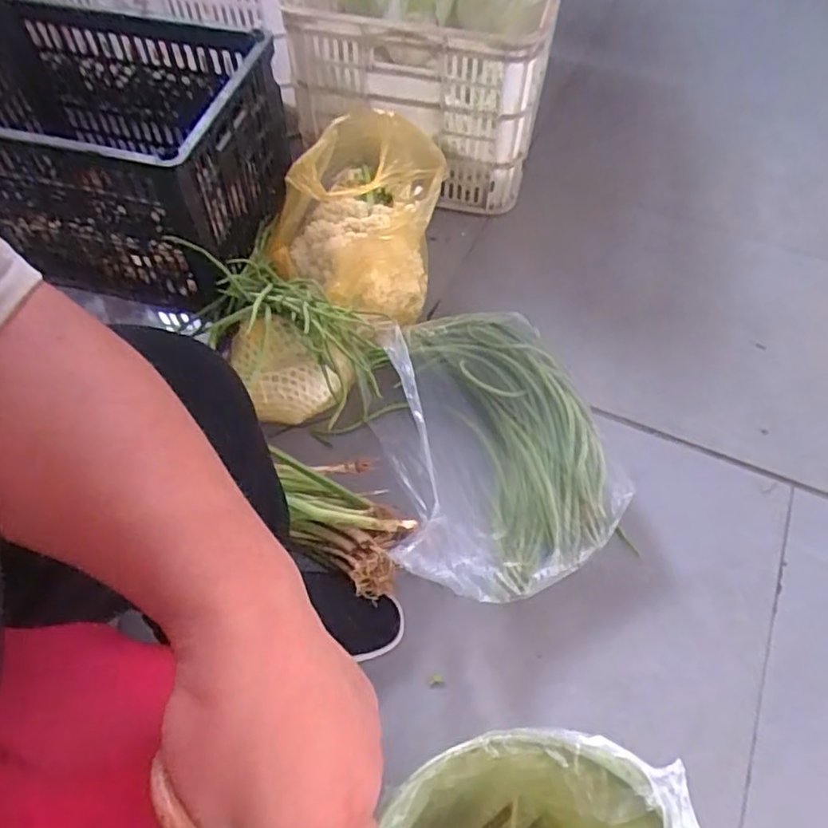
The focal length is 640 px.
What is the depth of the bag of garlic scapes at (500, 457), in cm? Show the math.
Opposite edges: (500, 312), (500, 603)
Physical size: about 38.0 cm
Size in the image = 603 - 312 = 291 px
Depth = focal length * physical size / size in the image = 640 * 38.0 / 291 = 83.6 cm
